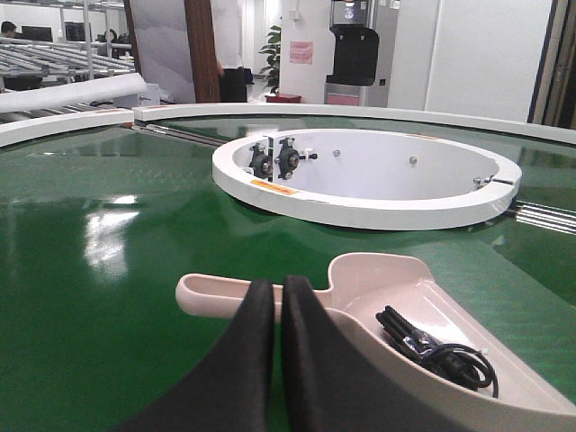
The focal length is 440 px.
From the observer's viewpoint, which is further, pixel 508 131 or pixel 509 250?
pixel 508 131

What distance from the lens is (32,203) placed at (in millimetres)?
673

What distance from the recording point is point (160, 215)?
653 mm

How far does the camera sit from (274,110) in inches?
64.87

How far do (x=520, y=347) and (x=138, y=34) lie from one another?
212.8cm

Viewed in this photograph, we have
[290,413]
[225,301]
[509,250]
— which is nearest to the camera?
[290,413]

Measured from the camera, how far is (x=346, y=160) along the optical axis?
1.174 metres

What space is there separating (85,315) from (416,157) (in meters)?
0.911

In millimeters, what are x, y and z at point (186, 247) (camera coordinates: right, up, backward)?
(-112, -63, -558)

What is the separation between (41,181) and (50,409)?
0.561 m

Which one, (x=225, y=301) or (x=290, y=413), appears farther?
(x=225, y=301)

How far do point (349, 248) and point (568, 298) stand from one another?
0.242 m

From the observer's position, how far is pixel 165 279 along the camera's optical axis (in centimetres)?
47.9

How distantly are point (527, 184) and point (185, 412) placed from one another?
98.5 centimetres

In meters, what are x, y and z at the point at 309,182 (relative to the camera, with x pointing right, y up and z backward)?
(0.087, 0.038, -1.159)

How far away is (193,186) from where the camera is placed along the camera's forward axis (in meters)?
0.783

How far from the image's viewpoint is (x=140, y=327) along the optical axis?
1.305 ft

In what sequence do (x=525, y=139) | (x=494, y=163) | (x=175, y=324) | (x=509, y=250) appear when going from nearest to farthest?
(x=175, y=324)
(x=509, y=250)
(x=494, y=163)
(x=525, y=139)

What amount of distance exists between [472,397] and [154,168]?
735 mm

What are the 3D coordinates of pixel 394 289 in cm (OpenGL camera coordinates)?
(12.5, -9.8, -46.9)

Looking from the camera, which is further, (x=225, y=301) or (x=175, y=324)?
(x=175, y=324)

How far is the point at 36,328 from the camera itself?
390 millimetres

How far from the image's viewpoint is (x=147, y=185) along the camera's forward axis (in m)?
0.779
